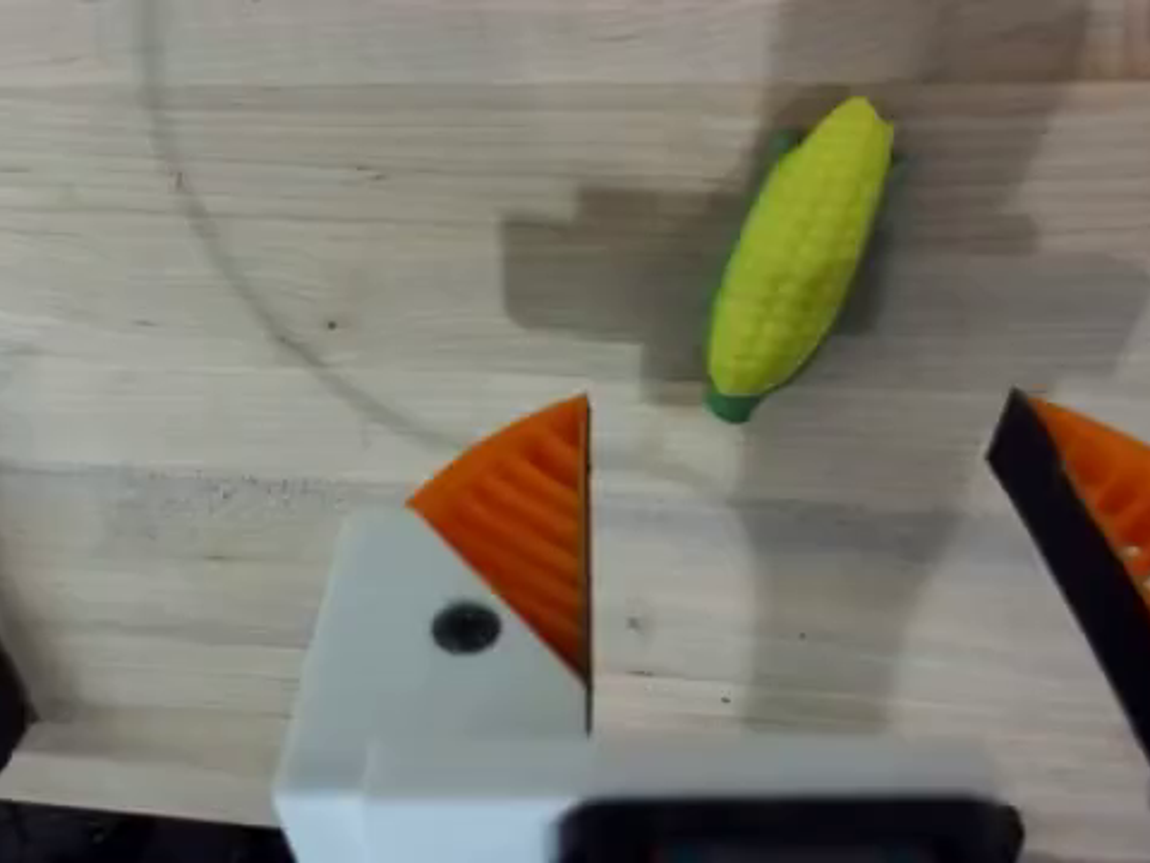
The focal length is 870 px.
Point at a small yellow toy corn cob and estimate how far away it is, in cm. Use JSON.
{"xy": [796, 248], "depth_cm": 20.9}
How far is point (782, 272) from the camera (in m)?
0.212
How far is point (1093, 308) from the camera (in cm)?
26.4
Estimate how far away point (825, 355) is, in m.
0.280
